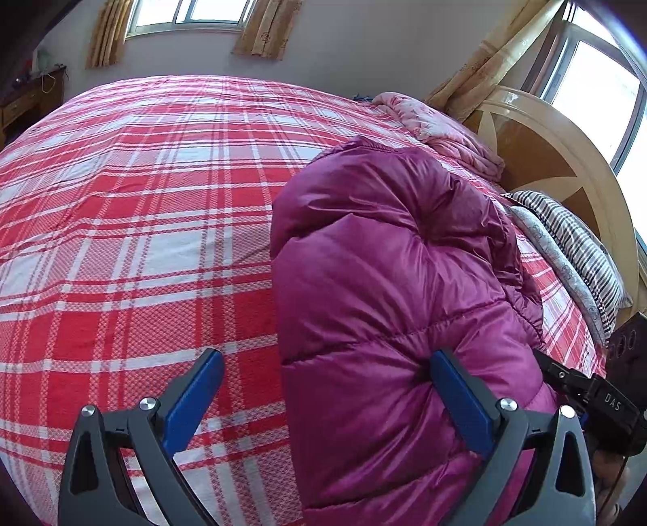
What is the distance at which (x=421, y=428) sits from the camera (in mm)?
81

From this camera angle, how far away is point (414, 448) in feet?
0.248

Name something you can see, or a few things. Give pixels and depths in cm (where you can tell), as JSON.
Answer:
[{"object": "wooden headboard", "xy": [538, 149]}, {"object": "striped pillow", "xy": [574, 247]}, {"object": "red-and-white plaid bedspread", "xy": [134, 226], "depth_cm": 14.1}, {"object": "pink quilt", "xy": [440, 129], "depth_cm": 69.0}]

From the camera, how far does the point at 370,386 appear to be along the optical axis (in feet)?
0.282

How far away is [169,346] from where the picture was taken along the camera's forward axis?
4.25 inches

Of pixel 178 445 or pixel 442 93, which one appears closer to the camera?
pixel 178 445

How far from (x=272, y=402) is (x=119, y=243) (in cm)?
14.7

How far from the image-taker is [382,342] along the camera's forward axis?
9.5 centimetres

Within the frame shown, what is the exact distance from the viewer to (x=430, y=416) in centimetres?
8.4

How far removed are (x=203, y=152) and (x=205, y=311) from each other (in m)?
0.199

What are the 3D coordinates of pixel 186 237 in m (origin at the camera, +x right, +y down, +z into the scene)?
(-0.098, -0.030, 0.154)

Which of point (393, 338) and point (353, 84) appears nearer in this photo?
point (393, 338)

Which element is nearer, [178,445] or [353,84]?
[178,445]

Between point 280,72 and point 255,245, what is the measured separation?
1.817 meters

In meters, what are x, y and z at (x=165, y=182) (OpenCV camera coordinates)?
(-0.146, -0.088, 0.180)

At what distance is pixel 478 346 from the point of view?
0.099 m

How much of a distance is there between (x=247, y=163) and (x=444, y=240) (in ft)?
0.693

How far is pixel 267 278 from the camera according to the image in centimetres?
16.3
